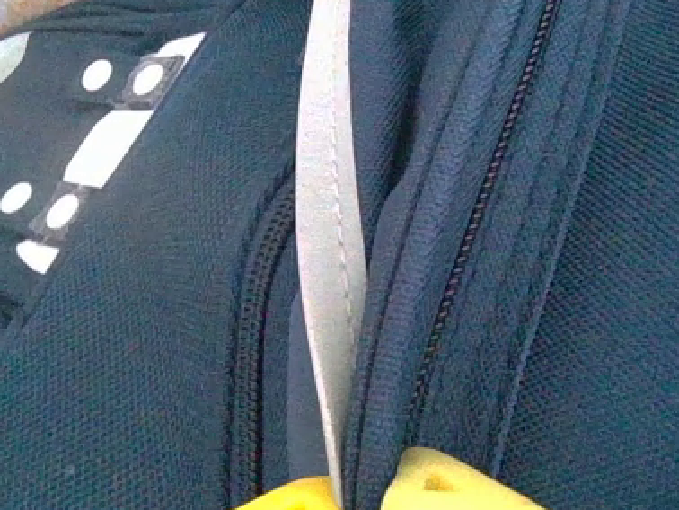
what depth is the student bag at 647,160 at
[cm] 11.1 centimetres
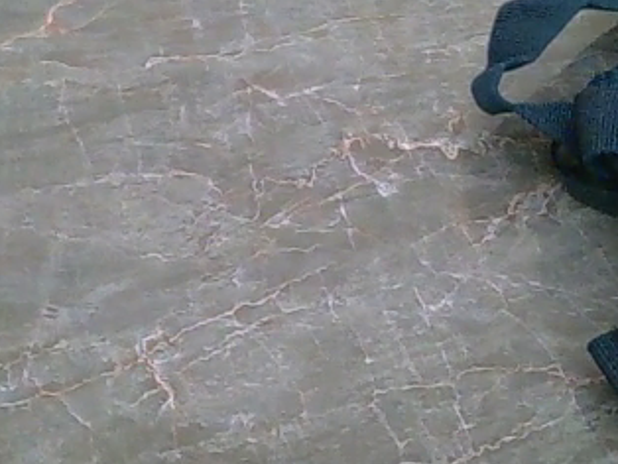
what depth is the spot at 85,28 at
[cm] 28.6 centimetres
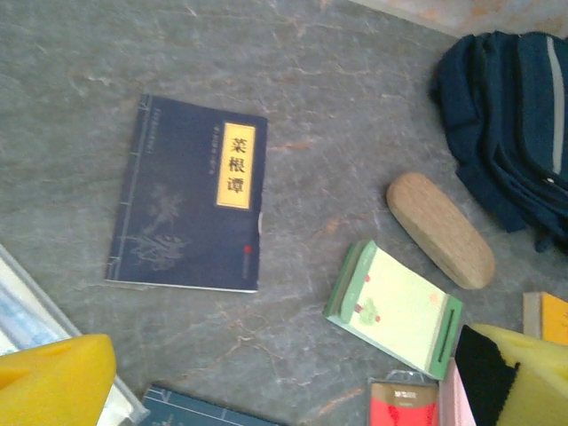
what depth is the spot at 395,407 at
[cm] 34.6 centimetres
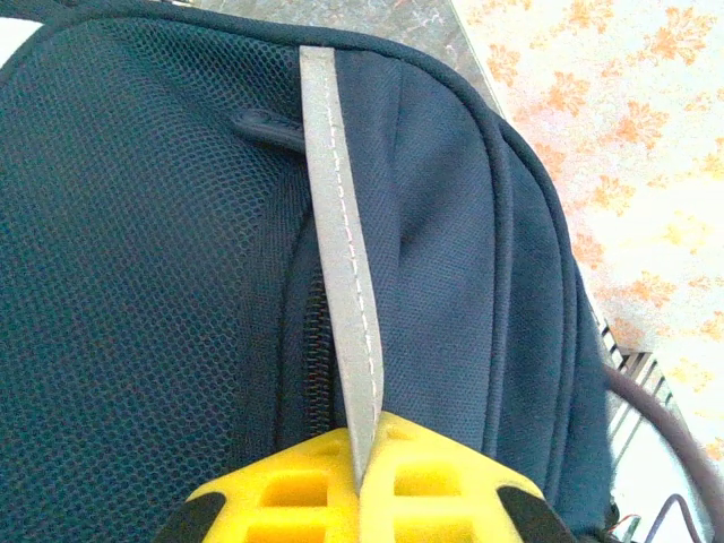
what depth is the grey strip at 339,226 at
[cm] 8.7 centimetres
